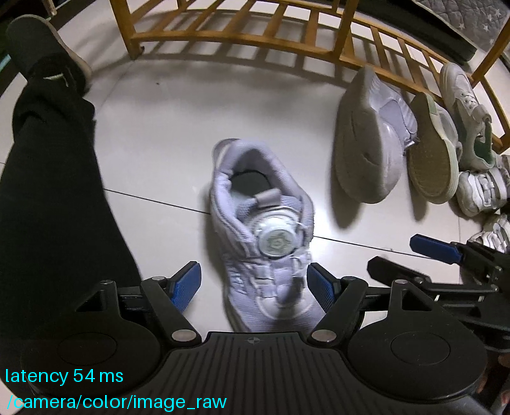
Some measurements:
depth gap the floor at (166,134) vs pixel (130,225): 0.041 m
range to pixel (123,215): 0.258 m
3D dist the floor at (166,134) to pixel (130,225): 0.129 m
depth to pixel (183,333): 0.061 m
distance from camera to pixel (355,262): 0.250 m
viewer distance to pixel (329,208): 0.269 m
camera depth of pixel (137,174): 0.275 m
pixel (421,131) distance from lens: 0.269 m
